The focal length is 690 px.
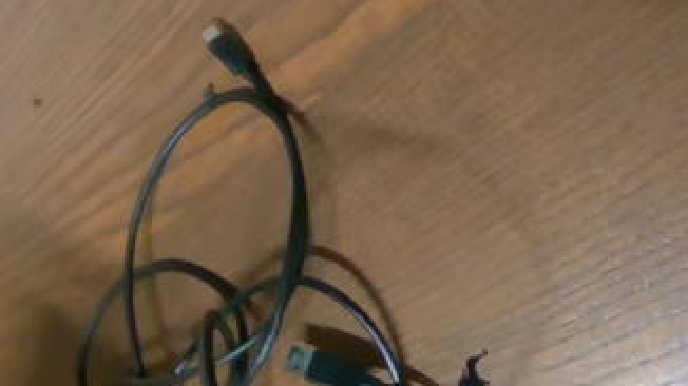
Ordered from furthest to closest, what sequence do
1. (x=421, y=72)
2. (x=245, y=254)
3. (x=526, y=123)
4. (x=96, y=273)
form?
(x=96, y=273) → (x=245, y=254) → (x=421, y=72) → (x=526, y=123)

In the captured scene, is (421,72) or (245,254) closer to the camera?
(421,72)

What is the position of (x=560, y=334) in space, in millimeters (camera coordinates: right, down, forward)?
(81, 53, 258)

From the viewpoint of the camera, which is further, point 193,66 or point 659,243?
point 193,66

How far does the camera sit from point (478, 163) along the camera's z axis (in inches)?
10.67

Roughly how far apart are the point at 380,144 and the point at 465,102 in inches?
1.62

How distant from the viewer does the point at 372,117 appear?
0.295 m

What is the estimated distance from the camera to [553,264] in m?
0.257

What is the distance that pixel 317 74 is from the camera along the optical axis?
1.010 feet

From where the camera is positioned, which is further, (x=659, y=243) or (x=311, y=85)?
(x=311, y=85)

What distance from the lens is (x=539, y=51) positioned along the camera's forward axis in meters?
0.256

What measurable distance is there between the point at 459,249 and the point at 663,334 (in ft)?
0.262

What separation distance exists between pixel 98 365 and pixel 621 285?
0.299 m

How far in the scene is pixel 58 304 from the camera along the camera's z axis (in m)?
0.417

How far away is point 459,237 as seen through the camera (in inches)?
10.88

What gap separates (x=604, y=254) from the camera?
0.813 ft

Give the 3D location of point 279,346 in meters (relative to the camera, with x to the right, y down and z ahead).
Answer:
(-0.031, 0.074, 0.328)

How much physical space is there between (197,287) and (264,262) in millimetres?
48

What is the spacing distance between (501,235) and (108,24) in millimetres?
248

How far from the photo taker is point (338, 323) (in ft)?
1.015

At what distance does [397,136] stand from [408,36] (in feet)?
0.134

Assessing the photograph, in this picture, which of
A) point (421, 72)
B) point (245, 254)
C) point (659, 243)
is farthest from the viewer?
point (245, 254)

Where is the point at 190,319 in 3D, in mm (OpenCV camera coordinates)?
(-81, 67, 359)
